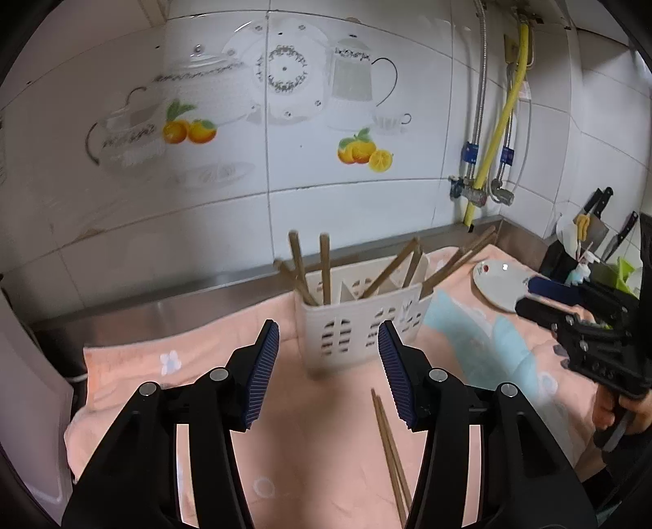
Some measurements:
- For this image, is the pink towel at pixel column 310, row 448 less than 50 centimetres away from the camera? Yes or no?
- Yes
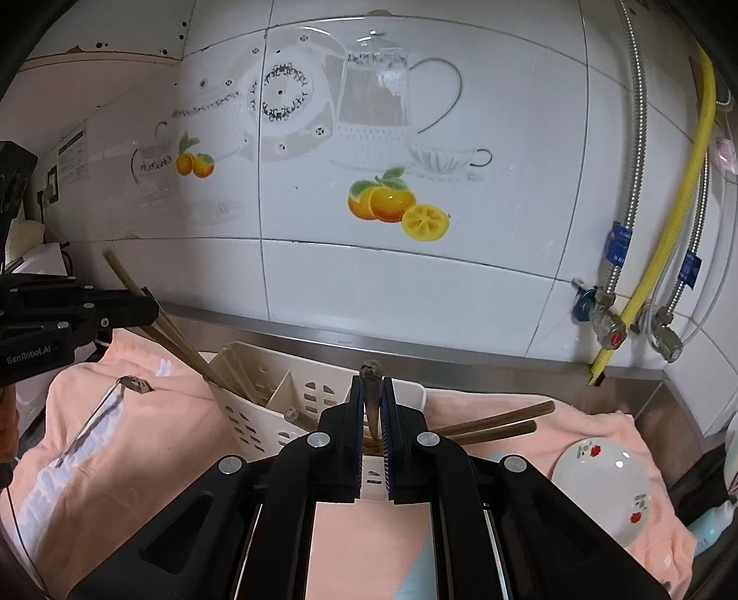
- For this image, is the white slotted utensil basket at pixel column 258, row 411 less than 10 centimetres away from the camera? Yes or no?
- No
